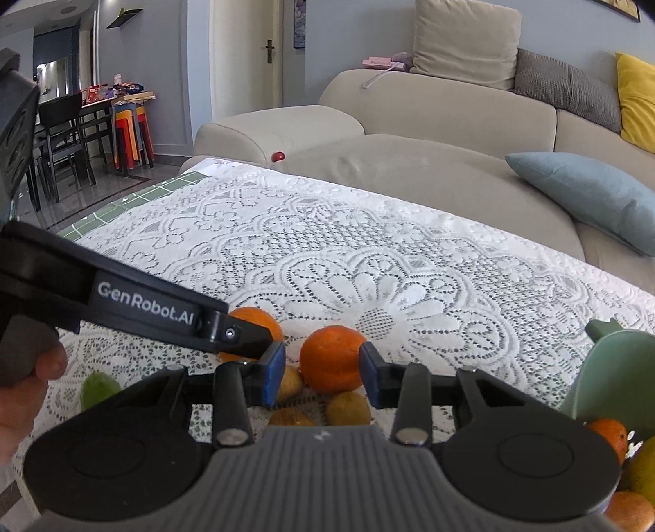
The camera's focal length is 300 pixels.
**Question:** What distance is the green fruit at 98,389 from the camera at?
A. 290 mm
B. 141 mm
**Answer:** B

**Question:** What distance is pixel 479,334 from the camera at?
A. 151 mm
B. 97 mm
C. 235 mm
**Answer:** C

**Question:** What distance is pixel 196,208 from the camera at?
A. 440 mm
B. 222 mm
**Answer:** A

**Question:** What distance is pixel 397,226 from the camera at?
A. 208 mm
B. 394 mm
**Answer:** B

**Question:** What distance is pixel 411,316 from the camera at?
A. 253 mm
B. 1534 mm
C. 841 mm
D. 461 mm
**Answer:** A

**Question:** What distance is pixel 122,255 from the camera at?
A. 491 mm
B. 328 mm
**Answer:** B

